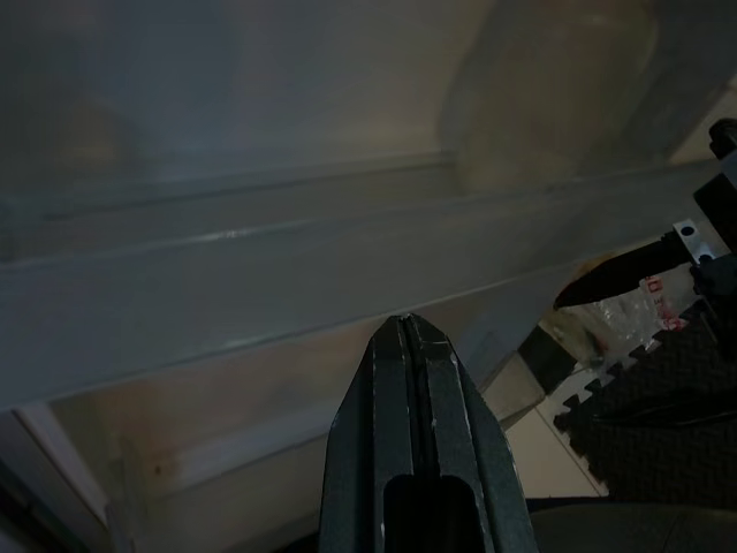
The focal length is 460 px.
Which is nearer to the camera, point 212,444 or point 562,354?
point 212,444

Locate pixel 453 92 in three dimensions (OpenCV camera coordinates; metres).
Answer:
(0.052, -0.110, 0.272)

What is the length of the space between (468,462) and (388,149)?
9.14 inches

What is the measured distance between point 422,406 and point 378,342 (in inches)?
0.75

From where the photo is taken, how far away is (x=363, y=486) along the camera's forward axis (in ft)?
0.222

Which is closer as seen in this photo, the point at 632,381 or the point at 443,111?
the point at 443,111

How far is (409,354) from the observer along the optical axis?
90mm

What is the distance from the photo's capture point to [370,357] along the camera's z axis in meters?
0.090

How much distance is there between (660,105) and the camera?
1.097 feet

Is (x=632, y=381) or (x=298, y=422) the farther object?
(x=632, y=381)

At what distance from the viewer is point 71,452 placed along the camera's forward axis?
11.10 inches

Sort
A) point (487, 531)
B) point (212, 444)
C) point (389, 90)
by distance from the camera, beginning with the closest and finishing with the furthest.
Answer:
point (487, 531)
point (389, 90)
point (212, 444)

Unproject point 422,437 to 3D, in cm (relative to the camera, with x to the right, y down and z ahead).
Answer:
(0.9, 2.6, 7.4)

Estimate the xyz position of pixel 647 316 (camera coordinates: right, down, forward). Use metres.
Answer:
(0.604, 0.083, 0.975)

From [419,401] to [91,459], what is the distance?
31.5cm

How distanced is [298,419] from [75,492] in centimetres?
21.5

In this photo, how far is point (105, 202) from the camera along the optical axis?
0.647ft

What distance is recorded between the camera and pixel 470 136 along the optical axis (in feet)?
0.984

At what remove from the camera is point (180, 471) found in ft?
1.399

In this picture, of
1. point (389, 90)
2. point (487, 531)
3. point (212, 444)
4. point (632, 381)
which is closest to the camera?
point (487, 531)

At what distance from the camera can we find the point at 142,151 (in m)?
0.198

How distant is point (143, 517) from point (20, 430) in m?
0.183

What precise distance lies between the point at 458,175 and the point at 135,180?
201 mm
